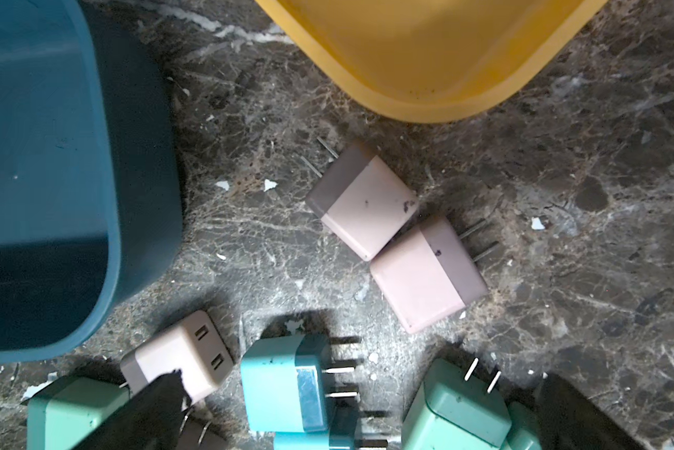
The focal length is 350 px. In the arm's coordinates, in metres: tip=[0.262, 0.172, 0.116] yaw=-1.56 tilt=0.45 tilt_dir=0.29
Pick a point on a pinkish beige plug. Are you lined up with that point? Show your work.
Pinkish beige plug: at (424, 272)
Going straight down, the gripper lands at: (379, 292)
Gap right in the image ≈ 0.022 m
Gap up in the image ≈ 0.011 m
Image right, in the arm's axes = (cos(yaw), sin(yaw)) = (cos(-1.56), sin(-1.56)) = (0.011, -1.000)
Image up, in the arm's axes = (-sin(yaw), cos(yaw)) = (1.000, 0.011)
Move = gap right * image right + gap up * image up = 0.022 * (0.011, -1.000) + 0.011 * (1.000, 0.011) = (0.011, -0.022) m
Goal = tip + move = (0.262, 0.172) + (0.011, -0.022) = (0.273, 0.150) m
Length of the move = sqrt(0.011^2 + (-0.022)^2) = 0.025 m
Lined up (within 0.02 m)? 0.025 >= 0.02, so no
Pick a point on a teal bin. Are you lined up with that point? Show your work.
Teal bin: at (14, 240)
Going straight down, the gripper lands at: (379, 292)
Gap right in the image ≈ -0.232 m
Gap up in the image ≈ 0.016 m
Image right, in the arm's axes = (cos(yaw), sin(yaw)) = (cos(-1.56), sin(-1.56)) = (0.011, -1.000)
Image up, in the arm's axes = (-sin(yaw), cos(yaw)) = (1.000, 0.011)
Move = gap right * image right + gap up * image up = -0.232 * (0.011, -1.000) + 0.016 * (1.000, 0.011) = (0.013, 0.232) m
Goal = tip + move = (0.262, 0.172) + (0.013, 0.232) = (0.275, 0.404) m
Length of the move = sqrt(0.013^2 + 0.232^2) = 0.232 m
Lined up (within 0.02 m)? 0.232 >= 0.02, so no
